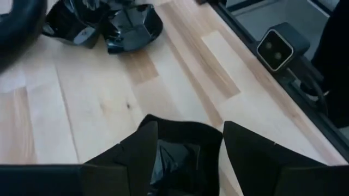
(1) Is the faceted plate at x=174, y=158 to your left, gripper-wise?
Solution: yes
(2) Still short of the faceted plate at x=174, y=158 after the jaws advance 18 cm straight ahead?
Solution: no
